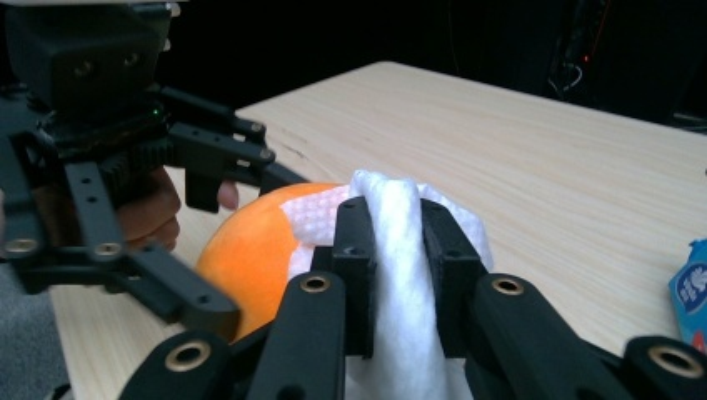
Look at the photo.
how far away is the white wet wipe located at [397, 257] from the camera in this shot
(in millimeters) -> 85 millimeters
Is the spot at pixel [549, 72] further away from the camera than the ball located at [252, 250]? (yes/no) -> yes
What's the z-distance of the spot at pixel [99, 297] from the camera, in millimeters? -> 277 millimeters
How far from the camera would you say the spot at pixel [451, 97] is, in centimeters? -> 54.5 centimeters
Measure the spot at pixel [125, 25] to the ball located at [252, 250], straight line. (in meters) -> 0.097 meters
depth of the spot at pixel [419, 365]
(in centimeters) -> 7.3 centimeters
